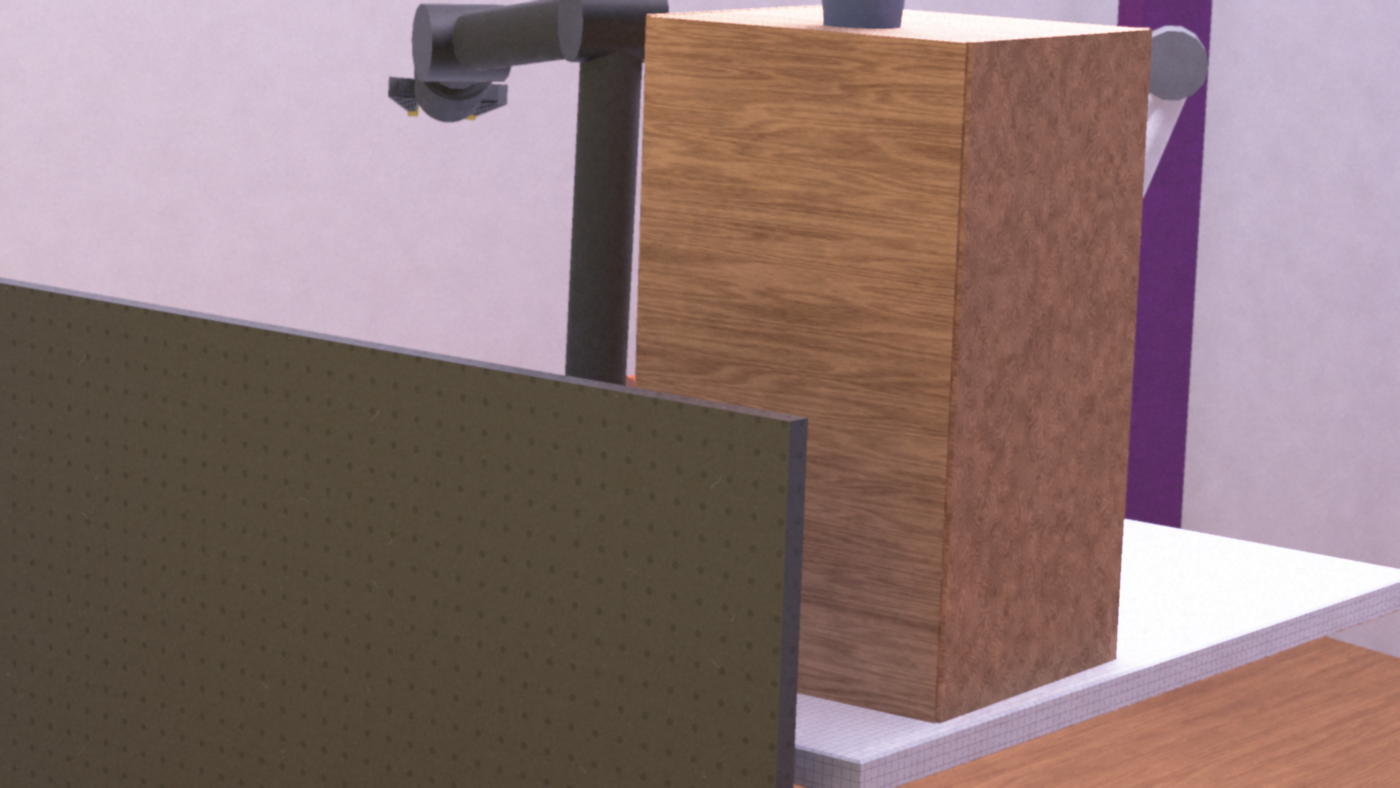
Question: Is it the surface at (881,575) or the surface at (1352,237) that's farther from the camera? Reply in plain English.
Answer: It's the surface at (1352,237).

Question: Which lies at the greater depth: the surface at (862,420) or the surface at (534,100)? Reply in plain English.
Answer: Looks like the surface at (534,100).

Question: What's the depth of the surface at (189,529) in this frame (feet)? Roughly is fine. Reply in plain English.
Answer: Approximately 9 feet.

Question: Work out whether the surface at (667,245) or the surface at (1305,141) is the more distant one. Reply in plain English.
Answer: the surface at (1305,141)

Question: How much is the distance from the surface at (534,100) to the surface at (667,245) (feet)? Roughly is fine. Reply in plain English.
Answer: 11 feet or so.

